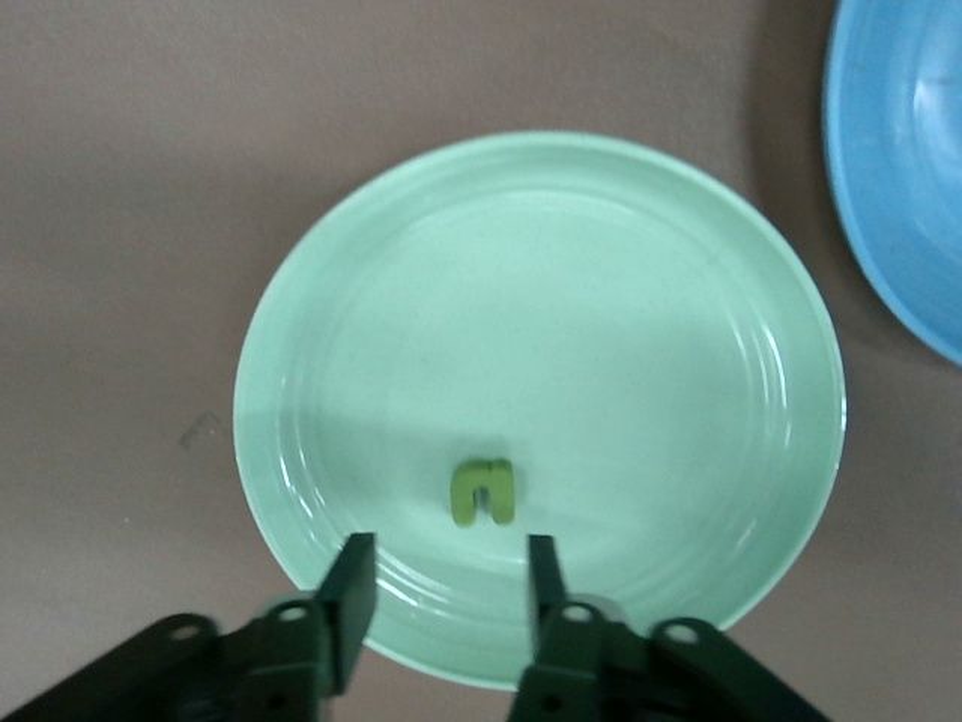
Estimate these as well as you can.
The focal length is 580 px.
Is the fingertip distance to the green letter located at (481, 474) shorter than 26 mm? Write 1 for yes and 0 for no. 0
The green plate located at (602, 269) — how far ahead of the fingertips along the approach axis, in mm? ~37 mm
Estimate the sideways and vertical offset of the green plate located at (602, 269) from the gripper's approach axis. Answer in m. Right by 0.05 m; up by 0.09 m
